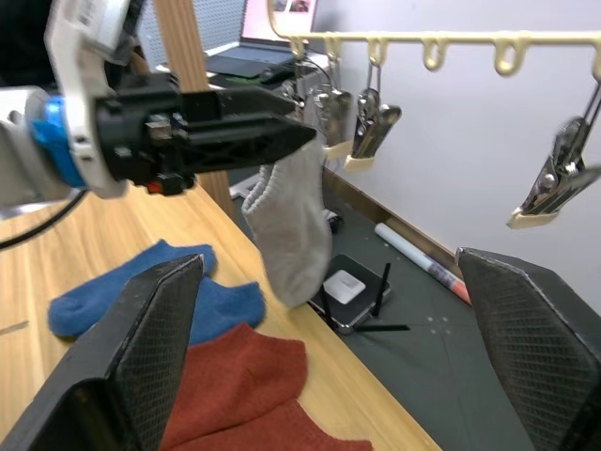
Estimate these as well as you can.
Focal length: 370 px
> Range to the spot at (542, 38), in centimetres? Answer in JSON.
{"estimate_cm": 17.2}
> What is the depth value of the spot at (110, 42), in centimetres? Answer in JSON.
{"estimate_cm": 17.1}
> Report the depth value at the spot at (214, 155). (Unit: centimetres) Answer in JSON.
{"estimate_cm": 19.3}
